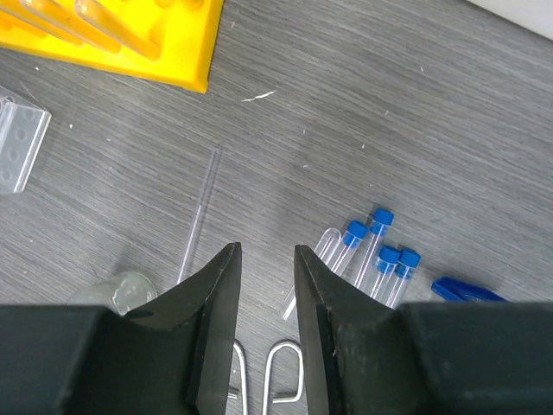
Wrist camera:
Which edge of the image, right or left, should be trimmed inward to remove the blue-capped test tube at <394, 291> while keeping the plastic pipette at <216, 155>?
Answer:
right
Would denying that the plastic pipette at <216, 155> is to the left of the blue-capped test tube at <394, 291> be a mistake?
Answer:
yes
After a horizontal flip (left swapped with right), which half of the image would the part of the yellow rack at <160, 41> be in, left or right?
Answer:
right
